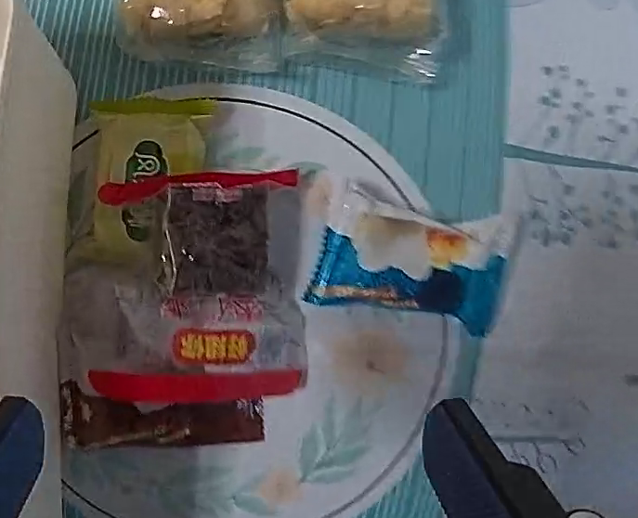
please estimate depth for point (62, 80)
I need it in millimeters. -> The estimated depth of point (62, 80) from the camera is 190 millimetres.
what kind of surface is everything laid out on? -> a teal and white patterned surface
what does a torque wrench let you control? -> how tightly a bolt is turned
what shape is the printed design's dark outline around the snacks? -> it's a rounded, circular outline.
Would the spot near (36, 203) be farther from the viewpoint than the brown pack near (166, 426)? (yes/no) -> No.
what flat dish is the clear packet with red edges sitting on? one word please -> plate
